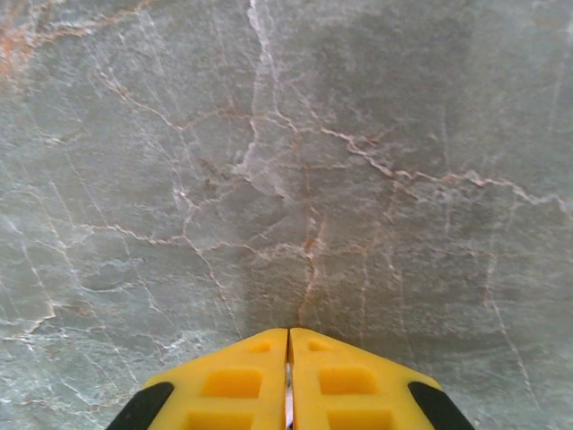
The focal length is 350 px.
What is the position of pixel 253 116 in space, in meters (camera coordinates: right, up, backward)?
(-0.008, 0.020, -0.074)

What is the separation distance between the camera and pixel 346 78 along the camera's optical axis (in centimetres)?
6.7

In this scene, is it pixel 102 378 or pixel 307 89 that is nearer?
pixel 307 89

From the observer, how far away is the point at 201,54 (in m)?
0.07

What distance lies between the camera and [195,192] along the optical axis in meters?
0.08

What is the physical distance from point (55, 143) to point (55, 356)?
76 millimetres

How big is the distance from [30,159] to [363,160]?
8.5cm

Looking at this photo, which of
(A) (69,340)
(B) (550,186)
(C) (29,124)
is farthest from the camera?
(A) (69,340)

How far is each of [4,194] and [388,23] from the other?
10.8 cm

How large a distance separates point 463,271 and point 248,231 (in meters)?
0.05

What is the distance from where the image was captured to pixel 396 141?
0.07m

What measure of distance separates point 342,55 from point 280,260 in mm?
47

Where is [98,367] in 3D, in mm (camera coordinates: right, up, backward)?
(-63, -52, -115)

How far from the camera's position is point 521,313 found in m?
0.07

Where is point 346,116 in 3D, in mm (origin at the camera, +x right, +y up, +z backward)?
(11, 19, -69)

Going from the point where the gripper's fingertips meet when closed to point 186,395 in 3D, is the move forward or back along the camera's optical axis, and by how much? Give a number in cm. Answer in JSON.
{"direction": "back", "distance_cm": 3.4}

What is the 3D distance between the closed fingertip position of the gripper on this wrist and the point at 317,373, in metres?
0.03

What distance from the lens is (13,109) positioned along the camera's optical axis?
8.7 cm

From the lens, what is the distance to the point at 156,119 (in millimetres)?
79

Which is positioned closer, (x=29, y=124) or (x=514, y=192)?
(x=514, y=192)

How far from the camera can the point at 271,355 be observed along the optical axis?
74 millimetres

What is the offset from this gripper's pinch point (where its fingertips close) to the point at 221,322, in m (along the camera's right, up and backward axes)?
(-0.019, 0.005, -0.002)

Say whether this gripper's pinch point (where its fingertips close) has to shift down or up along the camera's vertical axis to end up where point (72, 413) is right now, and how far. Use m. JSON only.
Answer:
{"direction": "down", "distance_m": 0.039}

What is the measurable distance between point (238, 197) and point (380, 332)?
47 mm

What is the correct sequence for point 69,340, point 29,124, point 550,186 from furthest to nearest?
1. point 69,340
2. point 29,124
3. point 550,186

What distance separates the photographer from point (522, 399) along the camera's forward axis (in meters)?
0.08
